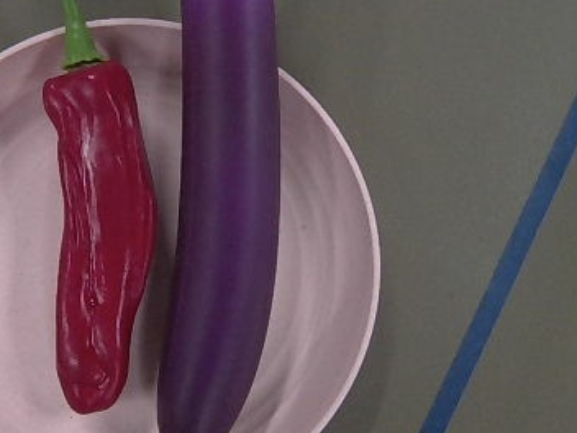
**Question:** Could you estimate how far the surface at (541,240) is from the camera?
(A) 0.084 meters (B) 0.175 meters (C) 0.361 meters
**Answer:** C

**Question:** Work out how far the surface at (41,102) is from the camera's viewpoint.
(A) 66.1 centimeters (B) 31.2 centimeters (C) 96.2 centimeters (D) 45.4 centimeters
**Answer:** B

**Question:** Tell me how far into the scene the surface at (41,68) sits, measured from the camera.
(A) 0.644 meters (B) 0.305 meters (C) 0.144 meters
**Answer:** B

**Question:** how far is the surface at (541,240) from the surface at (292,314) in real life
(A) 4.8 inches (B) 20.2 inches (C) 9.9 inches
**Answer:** A

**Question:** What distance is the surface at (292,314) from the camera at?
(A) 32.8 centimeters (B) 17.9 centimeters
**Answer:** A

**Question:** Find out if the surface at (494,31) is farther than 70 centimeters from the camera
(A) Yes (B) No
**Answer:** B

